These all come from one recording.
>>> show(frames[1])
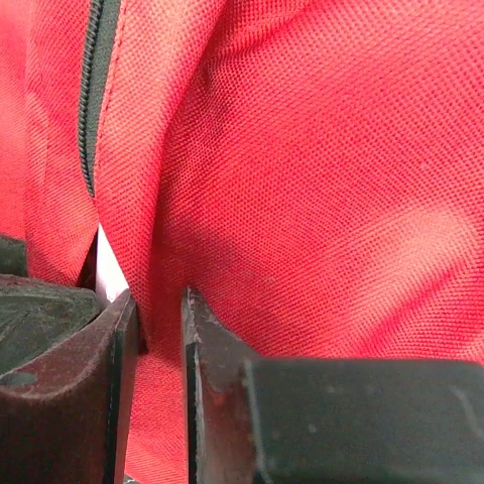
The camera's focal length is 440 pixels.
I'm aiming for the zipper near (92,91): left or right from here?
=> To grasp the zipper near (92,91), the jaws have to slide left.
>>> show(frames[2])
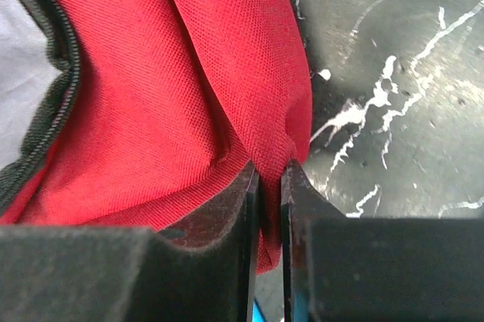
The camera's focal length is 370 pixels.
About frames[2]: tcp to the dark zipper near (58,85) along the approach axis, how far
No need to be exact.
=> Counting only the direction the gripper points, the dark zipper near (58,85) is ahead of the jaw tips by 43mm.
